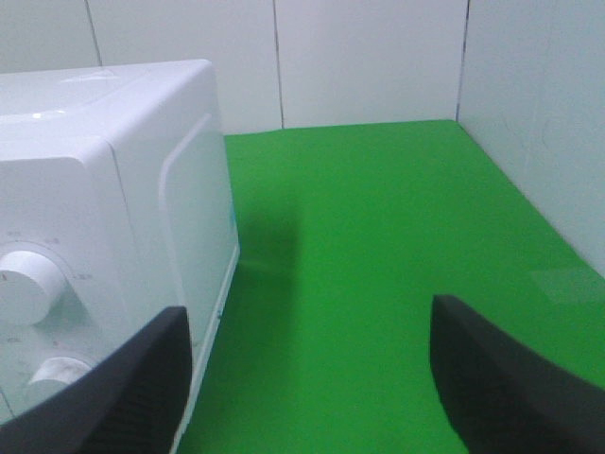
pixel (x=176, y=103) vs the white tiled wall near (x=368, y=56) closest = Pixel (x=176, y=103)
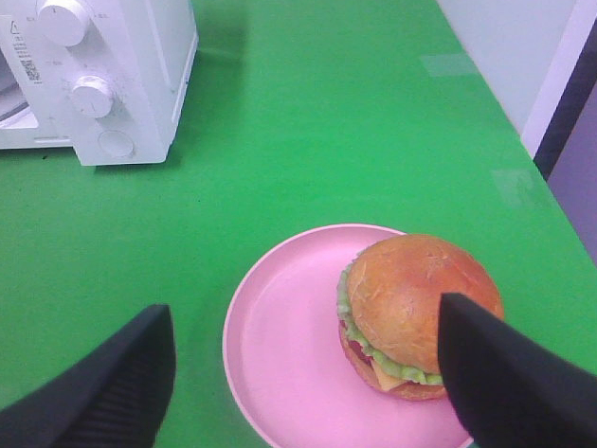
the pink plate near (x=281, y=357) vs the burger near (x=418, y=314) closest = The burger
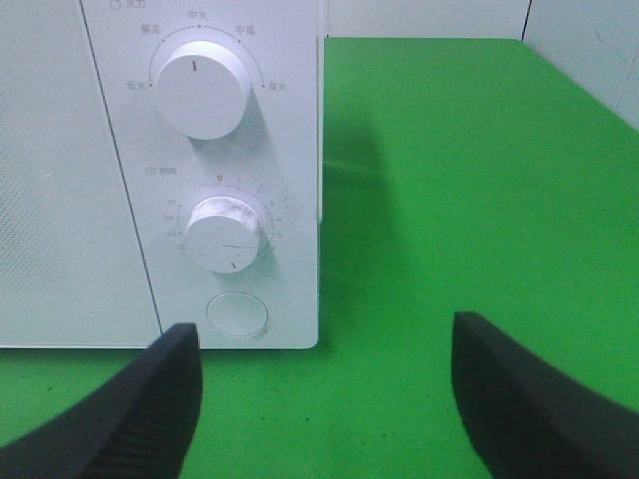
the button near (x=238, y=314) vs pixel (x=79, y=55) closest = Pixel (x=79, y=55)
